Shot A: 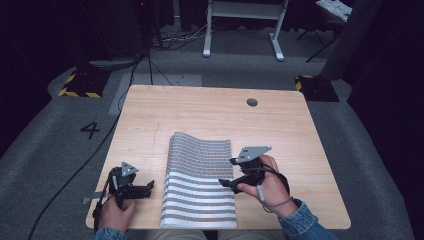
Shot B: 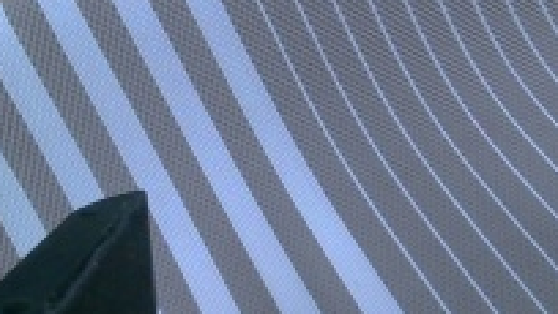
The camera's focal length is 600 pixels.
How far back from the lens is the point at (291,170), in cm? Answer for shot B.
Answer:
22.1
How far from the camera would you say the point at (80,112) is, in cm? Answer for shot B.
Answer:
23.0
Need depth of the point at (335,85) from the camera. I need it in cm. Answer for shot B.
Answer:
23.6
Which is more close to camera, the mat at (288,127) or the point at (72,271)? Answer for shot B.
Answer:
point at (72,271)
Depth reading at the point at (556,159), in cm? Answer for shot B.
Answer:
20.9
